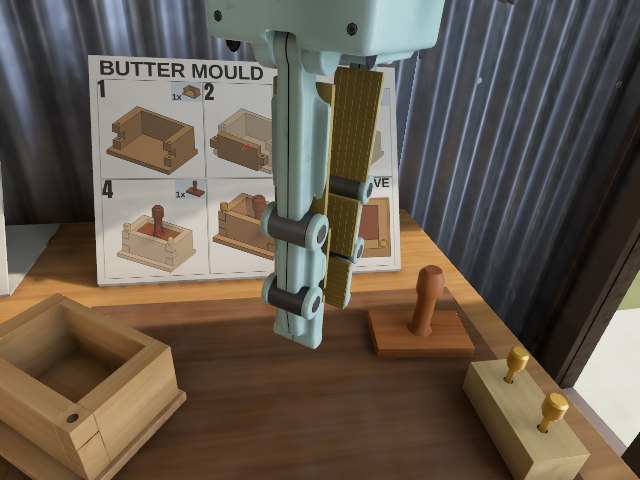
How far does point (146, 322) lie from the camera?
1.508 feet

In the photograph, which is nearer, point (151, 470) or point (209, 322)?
point (151, 470)

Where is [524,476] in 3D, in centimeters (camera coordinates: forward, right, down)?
(31.4, 16.2, 18.8)

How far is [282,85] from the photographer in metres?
0.178

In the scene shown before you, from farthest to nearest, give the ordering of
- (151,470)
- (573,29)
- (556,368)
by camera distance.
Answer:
(556,368) → (573,29) → (151,470)

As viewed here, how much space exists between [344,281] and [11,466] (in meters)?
0.311

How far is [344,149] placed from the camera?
0.267 meters

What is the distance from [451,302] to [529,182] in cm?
49.3

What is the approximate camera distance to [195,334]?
44.8 cm

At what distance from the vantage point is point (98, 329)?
1.191ft

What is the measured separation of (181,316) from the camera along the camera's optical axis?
0.472m

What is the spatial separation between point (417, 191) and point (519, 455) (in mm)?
557

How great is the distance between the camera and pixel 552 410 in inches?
12.11

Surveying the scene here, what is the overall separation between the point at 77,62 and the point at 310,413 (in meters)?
0.592

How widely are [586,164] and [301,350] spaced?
0.782 meters

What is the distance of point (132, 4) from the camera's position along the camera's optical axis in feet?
1.854

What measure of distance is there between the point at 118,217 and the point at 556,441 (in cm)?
53.7

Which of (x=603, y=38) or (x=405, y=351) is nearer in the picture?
(x=405, y=351)

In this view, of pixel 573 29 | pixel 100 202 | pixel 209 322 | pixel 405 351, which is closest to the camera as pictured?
pixel 405 351

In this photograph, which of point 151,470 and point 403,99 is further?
point 403,99

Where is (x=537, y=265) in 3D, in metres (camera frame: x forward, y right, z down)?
(0.990, 0.543, 0.064)

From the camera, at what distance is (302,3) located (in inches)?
5.96

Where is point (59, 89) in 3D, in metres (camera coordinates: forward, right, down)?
(0.587, -0.386, -0.223)
